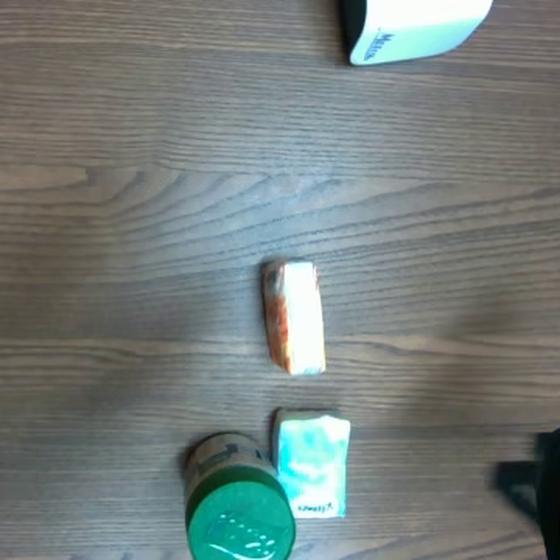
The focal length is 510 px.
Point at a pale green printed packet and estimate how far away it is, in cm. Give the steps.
Position in the image: (308, 433)
Endpoints: (307, 517), (312, 412)
Size in pixels = sqrt((312 - 307)^2 + (517 - 412)^2) = 105 px
Real size: about 7.6 cm
Distance = focal length * real size / size in pixels = 510 * 7.6 / 105 = 36.9 cm
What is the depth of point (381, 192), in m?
0.386
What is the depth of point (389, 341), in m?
0.393
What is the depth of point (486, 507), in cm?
41.1
